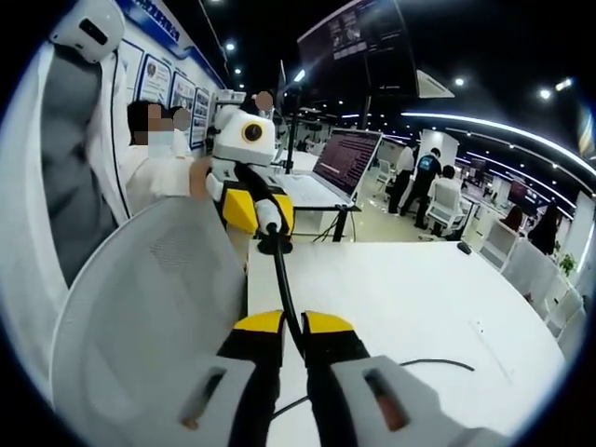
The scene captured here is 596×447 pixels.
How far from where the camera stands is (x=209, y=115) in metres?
3.417

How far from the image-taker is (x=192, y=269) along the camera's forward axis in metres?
0.283

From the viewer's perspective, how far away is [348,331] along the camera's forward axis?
0.273 feet

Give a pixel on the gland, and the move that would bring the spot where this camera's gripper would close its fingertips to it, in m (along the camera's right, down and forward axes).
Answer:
(271, 224), offset (-0.025, -0.062, 0.033)

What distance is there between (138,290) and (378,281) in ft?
1.764

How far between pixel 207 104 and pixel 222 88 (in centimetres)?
83.1

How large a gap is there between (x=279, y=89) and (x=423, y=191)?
3083 mm

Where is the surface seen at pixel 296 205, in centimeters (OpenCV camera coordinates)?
(-0.3, -5.3, 53.5)

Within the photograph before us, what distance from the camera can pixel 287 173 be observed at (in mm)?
1477

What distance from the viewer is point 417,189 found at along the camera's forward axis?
3165 millimetres

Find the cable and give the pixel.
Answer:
(284,290)

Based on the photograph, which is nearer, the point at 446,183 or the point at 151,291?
the point at 151,291

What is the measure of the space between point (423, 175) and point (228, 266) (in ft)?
12.202

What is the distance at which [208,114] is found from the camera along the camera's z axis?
3.274 m

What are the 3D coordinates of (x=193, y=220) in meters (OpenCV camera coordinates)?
(-0.183, -0.008, 0.310)

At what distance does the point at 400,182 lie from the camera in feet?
11.006

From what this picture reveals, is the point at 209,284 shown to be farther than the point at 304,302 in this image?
No

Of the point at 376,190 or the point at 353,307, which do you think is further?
the point at 376,190

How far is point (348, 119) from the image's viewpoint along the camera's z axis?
4.161 meters
